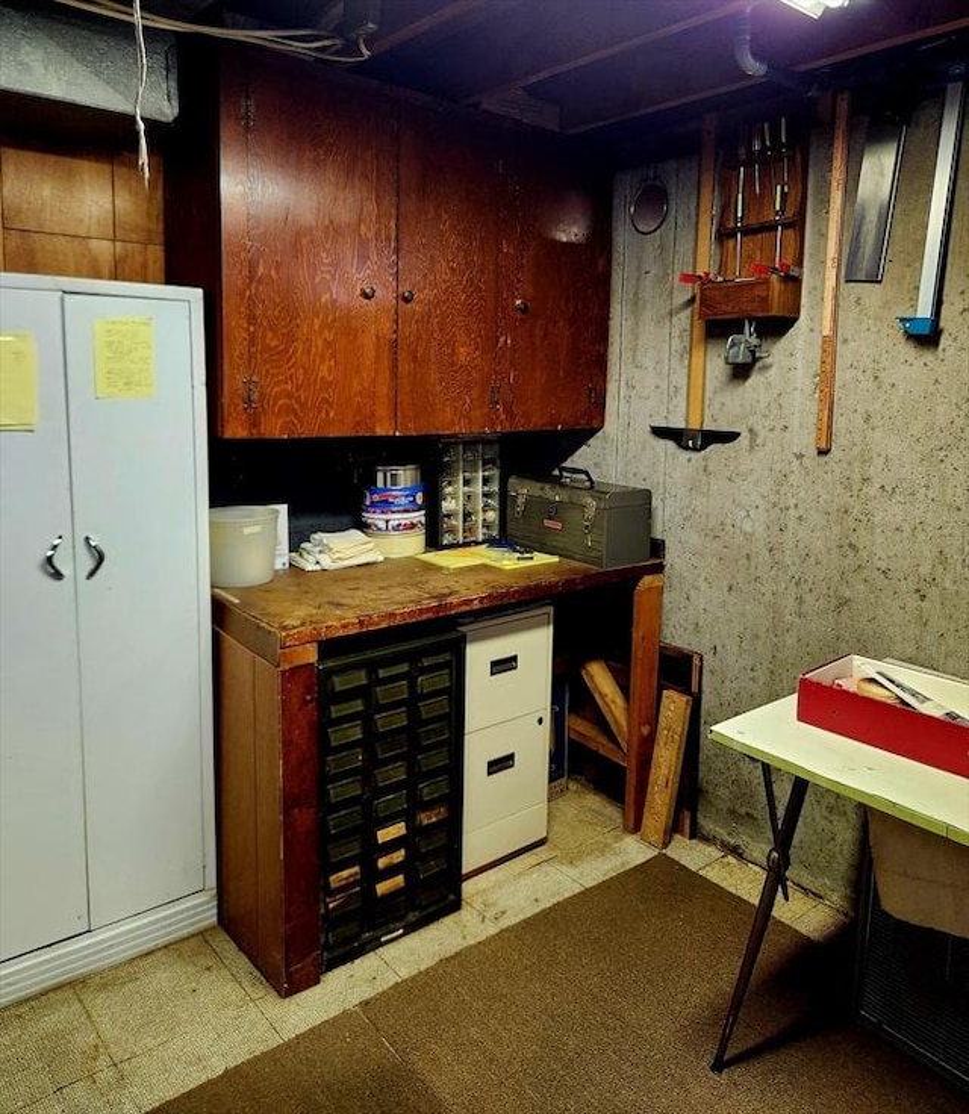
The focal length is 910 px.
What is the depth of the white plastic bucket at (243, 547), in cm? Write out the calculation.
Edge pixels: (243, 506), (243, 588)
Actual span ≈ 23.1 cm
Apparent span = 588 − 506 = 82 px
Distance = focal length × actual span ÷ apparent span = 910 × 23.1 ÷ 82 = 256.4 cm
